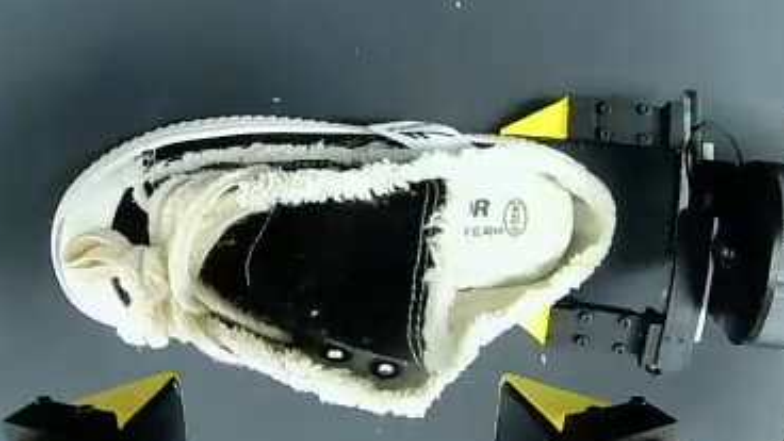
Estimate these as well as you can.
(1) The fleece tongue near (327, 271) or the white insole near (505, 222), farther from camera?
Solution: the white insole
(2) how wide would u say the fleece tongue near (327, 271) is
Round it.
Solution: 5 centimeters
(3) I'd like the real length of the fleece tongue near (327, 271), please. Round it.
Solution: 7 centimeters
